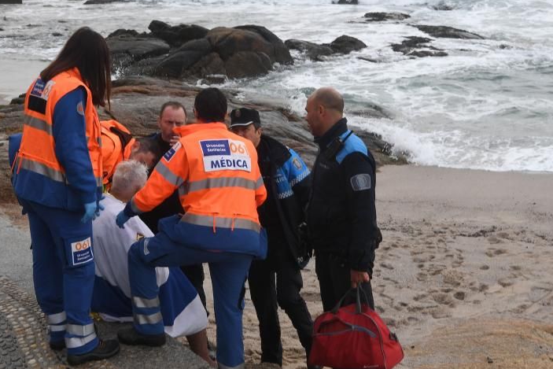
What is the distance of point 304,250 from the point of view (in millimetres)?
4347

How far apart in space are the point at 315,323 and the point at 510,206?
17.8 feet

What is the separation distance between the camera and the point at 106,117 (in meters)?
9.03

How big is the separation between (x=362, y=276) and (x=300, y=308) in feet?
2.27

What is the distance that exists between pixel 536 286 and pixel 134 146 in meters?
3.55

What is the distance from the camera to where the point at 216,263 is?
12.5 ft

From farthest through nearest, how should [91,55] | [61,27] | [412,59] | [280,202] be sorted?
[61,27] → [412,59] → [280,202] → [91,55]

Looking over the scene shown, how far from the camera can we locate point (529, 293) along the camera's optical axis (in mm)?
6127

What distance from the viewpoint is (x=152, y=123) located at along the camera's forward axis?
9581mm

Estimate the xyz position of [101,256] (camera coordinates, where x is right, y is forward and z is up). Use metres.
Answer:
(-0.92, 4.14, -0.37)

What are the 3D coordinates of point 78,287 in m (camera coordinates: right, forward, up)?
(-0.93, 3.74, -0.49)

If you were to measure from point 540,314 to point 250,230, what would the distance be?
9.61 feet

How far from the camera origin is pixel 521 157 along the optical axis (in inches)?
438

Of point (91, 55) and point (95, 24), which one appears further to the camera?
point (95, 24)

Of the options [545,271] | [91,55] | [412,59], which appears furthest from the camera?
[412,59]

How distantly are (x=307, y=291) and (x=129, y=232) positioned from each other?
2.48 meters

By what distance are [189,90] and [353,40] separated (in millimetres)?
9376

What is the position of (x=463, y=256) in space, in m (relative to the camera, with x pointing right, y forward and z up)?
(1.70, 7.10, -0.66)

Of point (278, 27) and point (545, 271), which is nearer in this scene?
point (545, 271)

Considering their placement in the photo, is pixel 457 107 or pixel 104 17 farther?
pixel 104 17

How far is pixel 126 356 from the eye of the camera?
3909 millimetres

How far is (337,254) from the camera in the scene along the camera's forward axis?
13.2ft

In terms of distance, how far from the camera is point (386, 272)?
21.9 feet
